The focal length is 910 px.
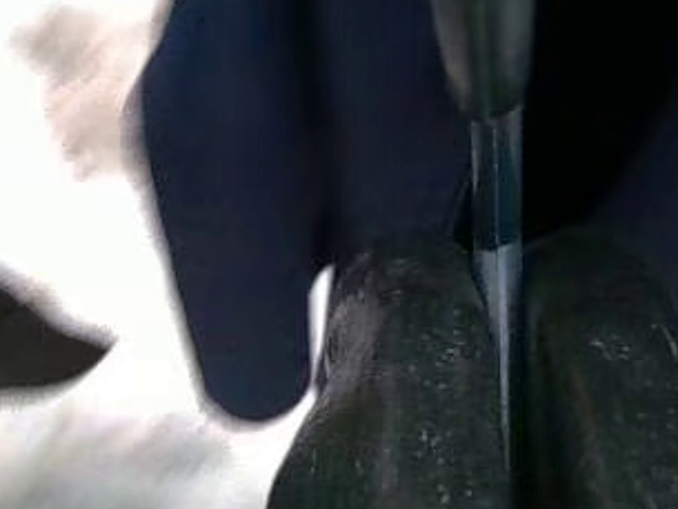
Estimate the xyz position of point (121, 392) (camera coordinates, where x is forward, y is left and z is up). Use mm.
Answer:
(865, 201, -128)

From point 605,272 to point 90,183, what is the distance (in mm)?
916

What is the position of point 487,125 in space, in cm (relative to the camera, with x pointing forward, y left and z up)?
(8.0, -1.4, 1.2)

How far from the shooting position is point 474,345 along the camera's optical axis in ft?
0.23

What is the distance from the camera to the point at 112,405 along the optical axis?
0.86m

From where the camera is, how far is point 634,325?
6.8 cm

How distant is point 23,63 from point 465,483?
103.8 centimetres

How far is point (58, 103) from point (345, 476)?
3.239ft

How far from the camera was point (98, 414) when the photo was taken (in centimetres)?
86.0

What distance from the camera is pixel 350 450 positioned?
2.42 inches

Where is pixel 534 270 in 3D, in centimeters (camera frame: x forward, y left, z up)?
(7.9, -1.7, -0.1)

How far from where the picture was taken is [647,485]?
5.6 cm

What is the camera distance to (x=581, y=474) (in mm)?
58

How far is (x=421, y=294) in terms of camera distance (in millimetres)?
75

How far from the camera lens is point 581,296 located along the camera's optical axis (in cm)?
7.2
